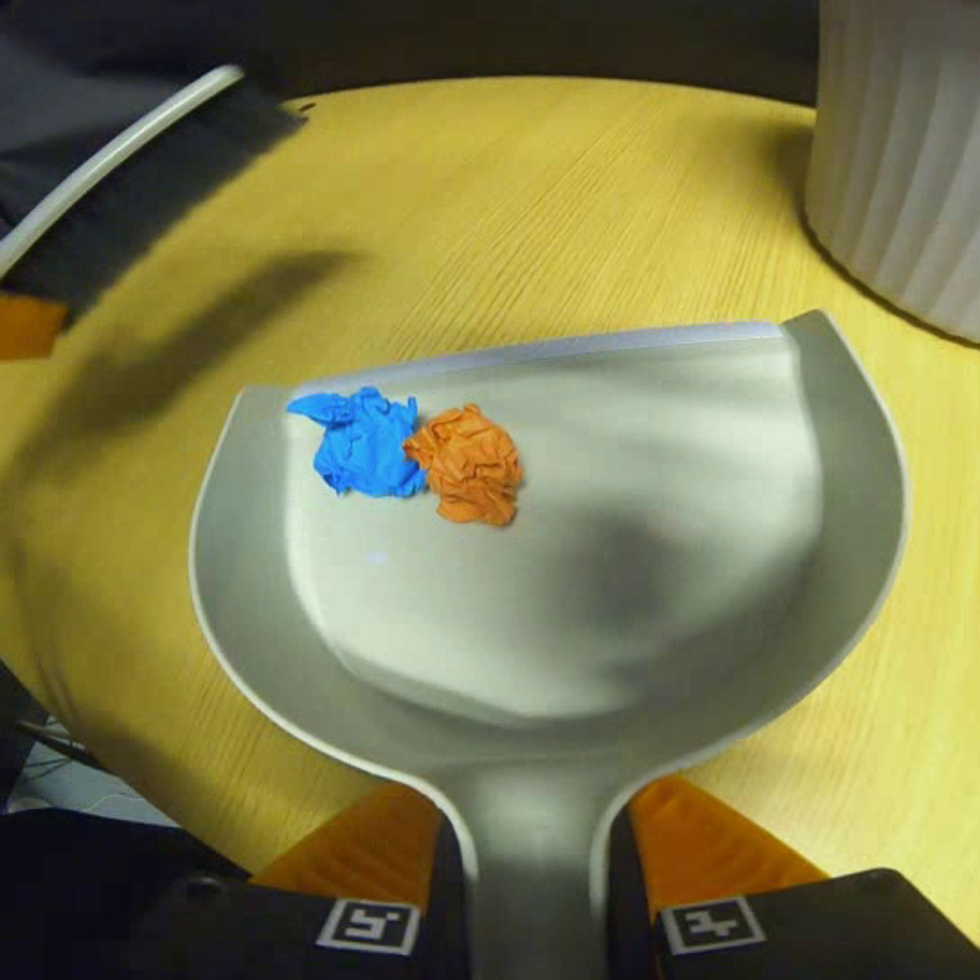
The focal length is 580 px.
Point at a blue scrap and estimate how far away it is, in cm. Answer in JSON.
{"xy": [367, 425], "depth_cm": 17.8}
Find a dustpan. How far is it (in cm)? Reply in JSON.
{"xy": [520, 662], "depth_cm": 14.9}
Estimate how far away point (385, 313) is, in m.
0.228
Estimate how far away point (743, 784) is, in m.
0.131
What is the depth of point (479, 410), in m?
0.174
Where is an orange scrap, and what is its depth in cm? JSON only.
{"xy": [464, 452], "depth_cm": 17.0}
